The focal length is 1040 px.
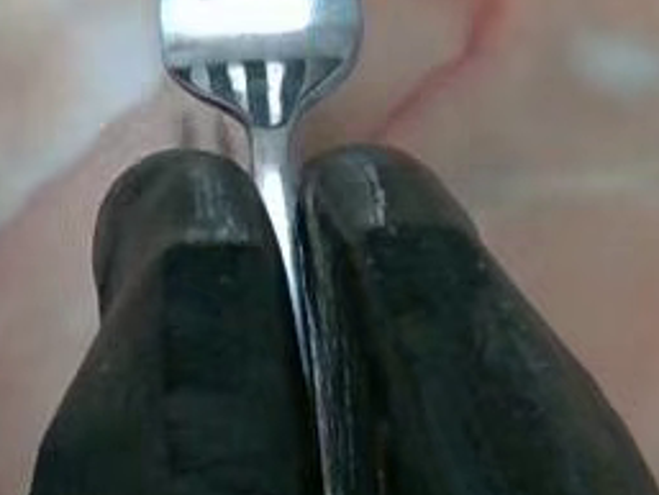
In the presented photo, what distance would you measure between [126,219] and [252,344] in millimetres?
29

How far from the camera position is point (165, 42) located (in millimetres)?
130

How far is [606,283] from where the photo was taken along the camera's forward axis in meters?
0.138

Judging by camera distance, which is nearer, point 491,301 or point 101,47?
point 491,301

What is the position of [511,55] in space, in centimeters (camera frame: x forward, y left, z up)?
(15.7, -2.6, 2.8)

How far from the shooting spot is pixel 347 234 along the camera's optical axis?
0.081 m

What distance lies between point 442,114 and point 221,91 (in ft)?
0.120

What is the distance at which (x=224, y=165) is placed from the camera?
0.320 feet

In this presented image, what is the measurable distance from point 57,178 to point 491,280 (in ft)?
0.272

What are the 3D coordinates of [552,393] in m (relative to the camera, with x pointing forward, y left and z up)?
(0.065, -0.013, -0.009)

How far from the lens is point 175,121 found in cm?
14.6

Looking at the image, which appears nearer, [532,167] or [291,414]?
[291,414]

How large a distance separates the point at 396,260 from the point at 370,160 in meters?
0.023

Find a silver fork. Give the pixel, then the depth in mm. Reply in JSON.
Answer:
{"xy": [260, 29], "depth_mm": 129}

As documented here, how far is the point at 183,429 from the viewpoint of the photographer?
6.0 cm

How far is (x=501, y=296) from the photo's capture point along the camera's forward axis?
73 mm

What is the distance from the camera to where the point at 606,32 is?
0.161m
